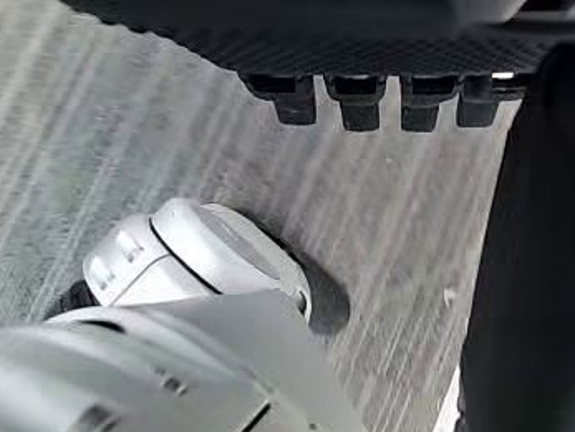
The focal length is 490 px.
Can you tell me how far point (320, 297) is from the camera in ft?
2.033

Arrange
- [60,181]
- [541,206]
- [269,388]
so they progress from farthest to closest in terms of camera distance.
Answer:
[60,181], [269,388], [541,206]

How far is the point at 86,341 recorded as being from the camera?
141 mm

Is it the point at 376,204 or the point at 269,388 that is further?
the point at 376,204

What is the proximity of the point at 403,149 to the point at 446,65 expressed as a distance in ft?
1.949

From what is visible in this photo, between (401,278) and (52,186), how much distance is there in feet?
1.365

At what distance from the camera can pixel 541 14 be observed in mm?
51

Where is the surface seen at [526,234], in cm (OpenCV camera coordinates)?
(2.6, 0.2, 5.2)

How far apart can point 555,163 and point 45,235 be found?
61.1cm

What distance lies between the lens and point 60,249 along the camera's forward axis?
591mm

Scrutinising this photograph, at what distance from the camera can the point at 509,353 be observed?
55 mm

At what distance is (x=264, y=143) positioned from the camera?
618 mm

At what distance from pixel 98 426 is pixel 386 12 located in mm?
97

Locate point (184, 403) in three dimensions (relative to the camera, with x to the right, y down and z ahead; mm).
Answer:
(-24, 45, 126)

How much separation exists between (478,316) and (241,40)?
1.97 inches

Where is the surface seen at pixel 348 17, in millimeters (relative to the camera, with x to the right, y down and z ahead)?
(7, -23, 57)

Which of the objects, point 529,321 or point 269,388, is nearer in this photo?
point 529,321

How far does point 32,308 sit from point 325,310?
0.314m

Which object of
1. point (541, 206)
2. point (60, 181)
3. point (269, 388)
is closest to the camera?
point (541, 206)

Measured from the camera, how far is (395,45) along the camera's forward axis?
6.4 cm

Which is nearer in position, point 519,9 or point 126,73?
point 519,9

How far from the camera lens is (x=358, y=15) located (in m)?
0.056

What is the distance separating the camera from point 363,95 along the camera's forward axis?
0.124 m
